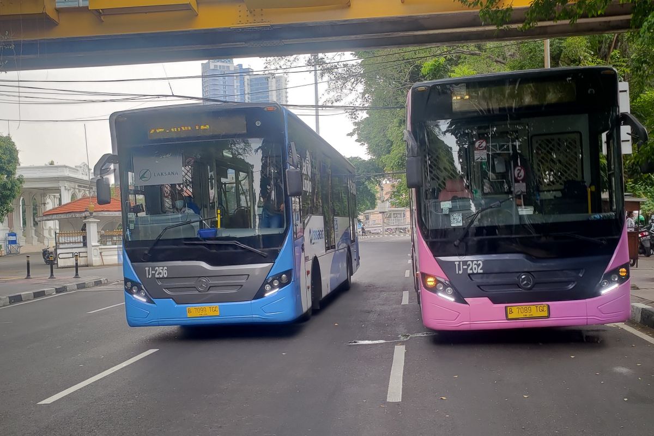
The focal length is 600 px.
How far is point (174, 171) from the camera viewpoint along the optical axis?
8.30m

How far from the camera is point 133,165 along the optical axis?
8398mm

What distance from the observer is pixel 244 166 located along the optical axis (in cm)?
829

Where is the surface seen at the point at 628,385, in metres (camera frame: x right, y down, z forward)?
(2.79, 1.55, 5.54)

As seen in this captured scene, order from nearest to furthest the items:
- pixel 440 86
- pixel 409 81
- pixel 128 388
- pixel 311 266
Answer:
pixel 128 388
pixel 440 86
pixel 311 266
pixel 409 81

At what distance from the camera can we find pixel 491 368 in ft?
20.9

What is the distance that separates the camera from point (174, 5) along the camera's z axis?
1010 centimetres

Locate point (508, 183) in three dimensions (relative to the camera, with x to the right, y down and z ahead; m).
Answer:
(2.17, -0.41, 7.17)

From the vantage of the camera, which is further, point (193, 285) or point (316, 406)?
point (193, 285)

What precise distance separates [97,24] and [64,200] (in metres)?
42.2

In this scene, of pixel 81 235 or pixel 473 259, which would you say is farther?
pixel 81 235

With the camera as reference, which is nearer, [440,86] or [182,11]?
[440,86]

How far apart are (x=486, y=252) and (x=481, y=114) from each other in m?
1.69

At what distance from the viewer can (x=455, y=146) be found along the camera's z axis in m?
7.34

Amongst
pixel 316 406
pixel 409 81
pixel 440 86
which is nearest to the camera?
pixel 316 406

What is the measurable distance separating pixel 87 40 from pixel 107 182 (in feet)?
11.8

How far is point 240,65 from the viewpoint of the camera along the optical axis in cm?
2139

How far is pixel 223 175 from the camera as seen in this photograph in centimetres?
823

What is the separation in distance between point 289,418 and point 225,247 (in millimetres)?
3617

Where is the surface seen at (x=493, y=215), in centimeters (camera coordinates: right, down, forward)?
(199, -4, 715)

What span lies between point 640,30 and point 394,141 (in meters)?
24.1

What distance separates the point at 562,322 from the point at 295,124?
15.8 ft

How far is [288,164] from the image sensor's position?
841cm
